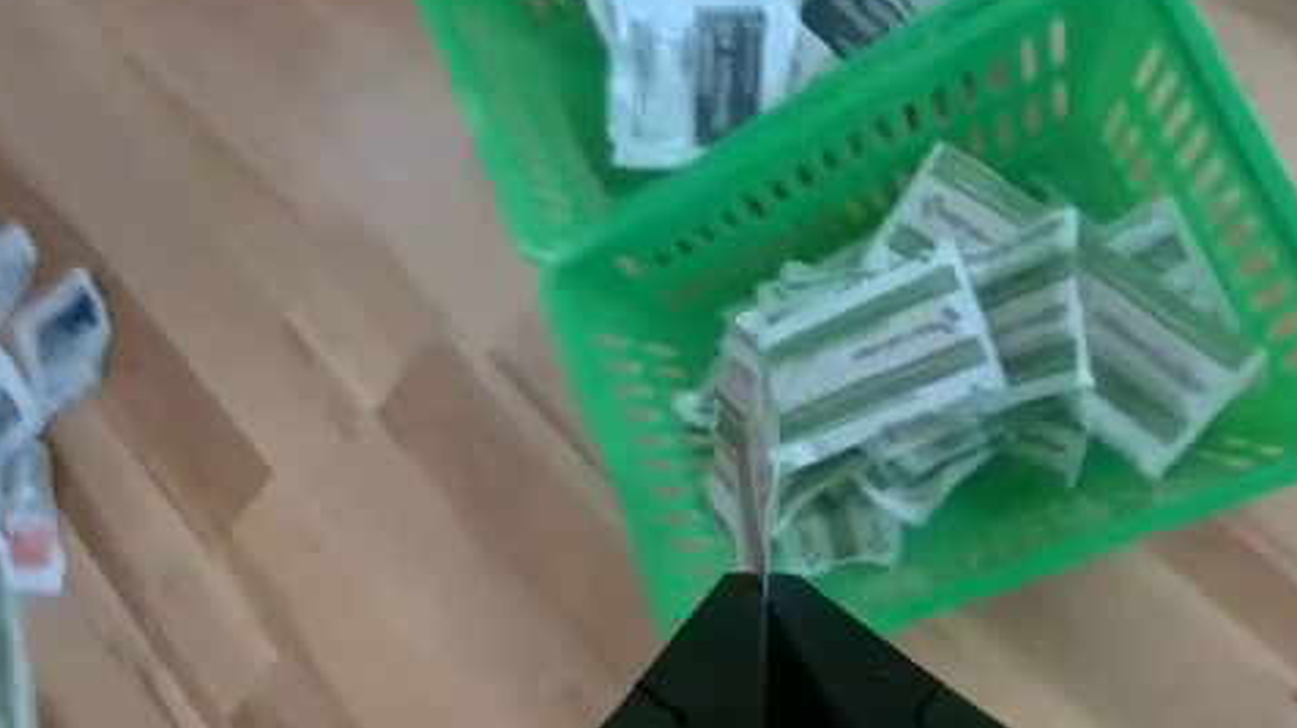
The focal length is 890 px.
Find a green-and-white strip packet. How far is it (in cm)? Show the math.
Location: (1172, 362)
Endpoints: (1089, 425), (1178, 297)
Span in the image = sqrt((1178 - 1089)**2 + (425 - 297)**2) = 156 px
Actual span ~ 3.4 cm
Distance from the camera = focal length * actual span / span in the image = 890 * 3.4 / 156 = 19.4 cm
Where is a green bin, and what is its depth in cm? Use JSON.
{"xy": [1073, 83], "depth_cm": 21.3}
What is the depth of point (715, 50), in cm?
24.9
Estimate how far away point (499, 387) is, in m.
0.29
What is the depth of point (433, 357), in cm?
29.9
